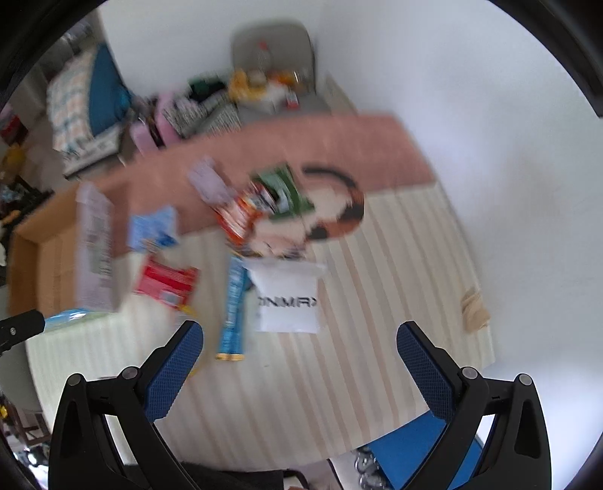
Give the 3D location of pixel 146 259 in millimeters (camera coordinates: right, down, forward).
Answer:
(-328, 7, 424)

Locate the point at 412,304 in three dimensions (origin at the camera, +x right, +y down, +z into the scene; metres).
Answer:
(0.254, 0.108, 0.466)

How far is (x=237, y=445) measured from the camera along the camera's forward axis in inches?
13.90

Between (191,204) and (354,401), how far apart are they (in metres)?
0.548

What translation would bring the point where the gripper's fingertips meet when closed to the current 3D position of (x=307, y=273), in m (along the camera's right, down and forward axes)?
(0.016, -0.002, 0.327)

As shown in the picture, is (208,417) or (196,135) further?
(196,135)

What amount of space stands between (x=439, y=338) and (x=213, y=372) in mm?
498

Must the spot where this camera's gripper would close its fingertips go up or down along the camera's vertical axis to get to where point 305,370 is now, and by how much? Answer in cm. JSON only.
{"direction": "down", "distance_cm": 18.4}

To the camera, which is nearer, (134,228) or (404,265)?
(134,228)

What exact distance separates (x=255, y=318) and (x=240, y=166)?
345 mm

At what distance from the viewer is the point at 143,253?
0.427 m

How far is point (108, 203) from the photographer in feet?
1.366

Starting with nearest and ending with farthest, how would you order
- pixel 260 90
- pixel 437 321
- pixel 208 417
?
pixel 208 417 → pixel 437 321 → pixel 260 90

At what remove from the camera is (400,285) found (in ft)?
1.562

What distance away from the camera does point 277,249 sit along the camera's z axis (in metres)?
0.458

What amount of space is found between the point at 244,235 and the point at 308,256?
0.442 feet

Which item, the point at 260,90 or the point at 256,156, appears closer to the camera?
the point at 256,156

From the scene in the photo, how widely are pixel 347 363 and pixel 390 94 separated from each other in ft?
2.350

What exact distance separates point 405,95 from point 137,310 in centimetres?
84.7

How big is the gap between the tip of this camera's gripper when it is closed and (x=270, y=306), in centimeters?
31.1

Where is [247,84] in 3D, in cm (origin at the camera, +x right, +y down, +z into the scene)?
(-24.0, -79.5, 84.0)

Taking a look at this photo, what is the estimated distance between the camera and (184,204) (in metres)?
0.468

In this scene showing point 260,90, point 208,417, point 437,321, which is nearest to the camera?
point 208,417

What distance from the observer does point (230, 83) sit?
871mm

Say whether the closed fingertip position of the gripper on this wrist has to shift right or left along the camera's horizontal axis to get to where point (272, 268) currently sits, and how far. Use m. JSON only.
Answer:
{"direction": "left", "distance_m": 0.051}

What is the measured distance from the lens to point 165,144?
830 millimetres

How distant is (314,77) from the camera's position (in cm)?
89.1
